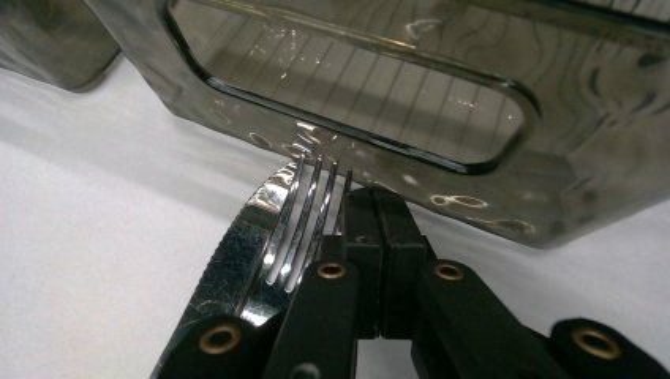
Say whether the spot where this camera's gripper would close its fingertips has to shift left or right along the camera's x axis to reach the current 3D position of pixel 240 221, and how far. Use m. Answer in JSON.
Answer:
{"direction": "left", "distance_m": 0.034}

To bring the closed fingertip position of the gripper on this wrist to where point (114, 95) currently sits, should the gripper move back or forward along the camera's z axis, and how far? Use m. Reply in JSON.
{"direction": "forward", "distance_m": 0.029}

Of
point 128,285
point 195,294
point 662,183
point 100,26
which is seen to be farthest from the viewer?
point 100,26

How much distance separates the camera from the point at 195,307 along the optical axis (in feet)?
0.271

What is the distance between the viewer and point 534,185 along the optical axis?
0.077m

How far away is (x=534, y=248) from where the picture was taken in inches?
4.20

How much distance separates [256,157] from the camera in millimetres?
126

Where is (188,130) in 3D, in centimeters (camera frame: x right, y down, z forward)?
(-5.6, -2.3, 13.2)

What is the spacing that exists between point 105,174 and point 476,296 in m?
0.131

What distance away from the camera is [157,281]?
10.9 cm

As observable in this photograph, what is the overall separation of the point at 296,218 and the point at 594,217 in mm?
72

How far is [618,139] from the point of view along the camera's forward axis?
0.058 metres

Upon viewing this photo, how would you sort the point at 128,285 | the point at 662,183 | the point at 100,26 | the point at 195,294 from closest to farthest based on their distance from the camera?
1. the point at 662,183
2. the point at 195,294
3. the point at 128,285
4. the point at 100,26

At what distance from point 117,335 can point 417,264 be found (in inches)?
3.66

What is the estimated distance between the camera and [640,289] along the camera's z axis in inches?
3.91

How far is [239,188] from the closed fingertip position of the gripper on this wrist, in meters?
0.044

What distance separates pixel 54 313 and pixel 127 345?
1.08 inches

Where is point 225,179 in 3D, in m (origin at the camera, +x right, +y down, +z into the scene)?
(-0.039, -0.004, 0.122)

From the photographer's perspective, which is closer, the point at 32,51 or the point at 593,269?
the point at 593,269

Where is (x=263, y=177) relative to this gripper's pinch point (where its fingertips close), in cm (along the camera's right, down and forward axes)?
(-3.4, -1.1, 1.0)

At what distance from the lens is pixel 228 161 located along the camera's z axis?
126 mm

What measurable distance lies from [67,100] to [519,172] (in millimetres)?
170

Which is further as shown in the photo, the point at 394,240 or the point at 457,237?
the point at 457,237

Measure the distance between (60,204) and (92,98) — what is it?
0.156ft

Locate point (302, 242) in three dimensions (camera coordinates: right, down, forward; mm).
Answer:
(-9, 14, 91)

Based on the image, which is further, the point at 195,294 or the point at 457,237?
the point at 457,237

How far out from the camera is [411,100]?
12.9 cm
